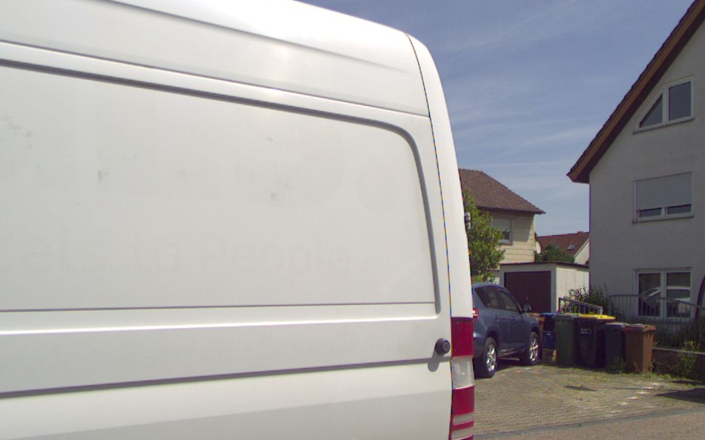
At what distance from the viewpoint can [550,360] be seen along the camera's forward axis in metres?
13.5

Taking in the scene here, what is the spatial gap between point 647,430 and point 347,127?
19.8 feet

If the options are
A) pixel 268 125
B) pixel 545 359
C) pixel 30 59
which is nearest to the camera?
pixel 30 59

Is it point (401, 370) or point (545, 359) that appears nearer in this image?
point (401, 370)

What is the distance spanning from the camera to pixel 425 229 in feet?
8.95

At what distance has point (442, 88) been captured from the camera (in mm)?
2785

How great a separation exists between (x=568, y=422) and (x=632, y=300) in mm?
15009

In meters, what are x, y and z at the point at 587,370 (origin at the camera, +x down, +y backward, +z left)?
(2.67, -12.02, -4.33)

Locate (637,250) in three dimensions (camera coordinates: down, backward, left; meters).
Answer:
(0.94, -20.82, -8.94)

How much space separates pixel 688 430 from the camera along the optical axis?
7.14m

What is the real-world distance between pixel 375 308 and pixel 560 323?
12.5 metres

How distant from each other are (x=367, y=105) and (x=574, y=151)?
21238 millimetres

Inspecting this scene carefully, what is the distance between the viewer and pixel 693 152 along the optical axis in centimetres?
1955

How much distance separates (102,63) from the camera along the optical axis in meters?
2.12

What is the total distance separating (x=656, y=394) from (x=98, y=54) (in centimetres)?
950

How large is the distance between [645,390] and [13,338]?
982 centimetres

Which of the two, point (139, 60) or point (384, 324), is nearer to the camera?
point (139, 60)

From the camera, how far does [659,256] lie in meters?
20.2

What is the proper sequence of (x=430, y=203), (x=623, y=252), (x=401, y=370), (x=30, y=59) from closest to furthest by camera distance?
1. (x=30, y=59)
2. (x=401, y=370)
3. (x=430, y=203)
4. (x=623, y=252)

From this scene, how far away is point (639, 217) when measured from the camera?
2084 cm

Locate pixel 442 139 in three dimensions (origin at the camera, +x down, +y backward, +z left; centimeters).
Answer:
(-32, -283, -38)

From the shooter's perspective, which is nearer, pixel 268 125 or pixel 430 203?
pixel 268 125

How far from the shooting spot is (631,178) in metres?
21.3
